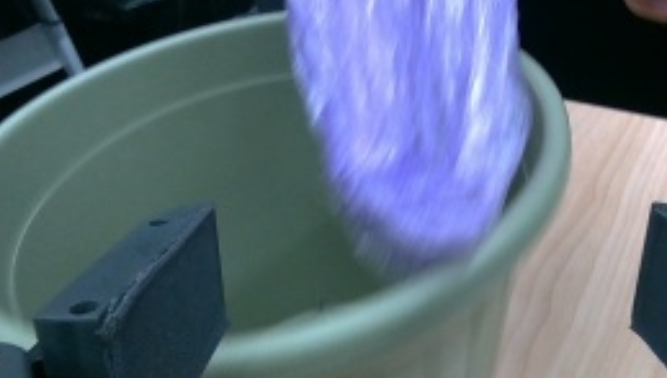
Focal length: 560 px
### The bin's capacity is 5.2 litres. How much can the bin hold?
5.2 litres

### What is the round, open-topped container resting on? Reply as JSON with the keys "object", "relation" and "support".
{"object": "round open-topped container", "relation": "on", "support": "wood-grain surface"}

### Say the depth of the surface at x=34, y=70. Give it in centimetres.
192.0 cm

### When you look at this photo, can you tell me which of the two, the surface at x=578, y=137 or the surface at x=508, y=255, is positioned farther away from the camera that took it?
the surface at x=578, y=137

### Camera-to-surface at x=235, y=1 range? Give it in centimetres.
236.0 cm

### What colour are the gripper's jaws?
The gripper's jaws are dark grey, almost black.

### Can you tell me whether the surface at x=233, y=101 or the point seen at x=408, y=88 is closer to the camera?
the point seen at x=408, y=88

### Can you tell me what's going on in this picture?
A blurry, shiny purple item hangs over the opening of a pale green bin, with dark gripper jaws visible at the sides of the view.

